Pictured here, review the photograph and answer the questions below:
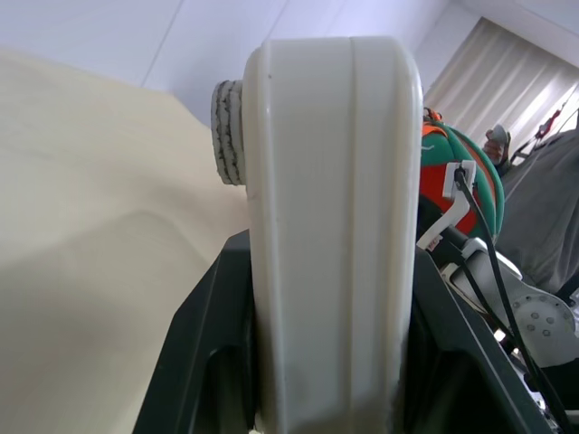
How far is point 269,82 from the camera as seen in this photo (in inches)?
2.34

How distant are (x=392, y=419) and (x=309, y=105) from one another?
2.21 inches

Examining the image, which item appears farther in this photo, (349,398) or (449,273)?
(449,273)

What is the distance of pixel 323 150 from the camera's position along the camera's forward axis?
60 mm

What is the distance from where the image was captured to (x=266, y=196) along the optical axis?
0.06 metres

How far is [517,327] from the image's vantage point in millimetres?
296

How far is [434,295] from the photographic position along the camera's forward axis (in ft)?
0.21

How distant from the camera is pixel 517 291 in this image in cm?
31.3

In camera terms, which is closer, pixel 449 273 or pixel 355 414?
pixel 355 414

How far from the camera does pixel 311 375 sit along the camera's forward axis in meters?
0.06

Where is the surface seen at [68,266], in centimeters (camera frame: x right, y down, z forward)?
(-15.2, 3.3, 24.4)

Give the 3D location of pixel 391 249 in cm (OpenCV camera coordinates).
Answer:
(1.7, 0.5, 5.9)

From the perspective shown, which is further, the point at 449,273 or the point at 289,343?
the point at 449,273

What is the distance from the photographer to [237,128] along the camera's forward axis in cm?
6.7

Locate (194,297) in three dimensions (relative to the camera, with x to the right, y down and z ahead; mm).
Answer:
(-17, 15, 65)

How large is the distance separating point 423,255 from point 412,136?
0.03 metres

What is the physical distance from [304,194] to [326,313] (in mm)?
20

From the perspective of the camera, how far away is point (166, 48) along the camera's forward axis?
69.1 cm

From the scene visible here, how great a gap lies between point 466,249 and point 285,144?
296mm

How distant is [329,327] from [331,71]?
0.141ft
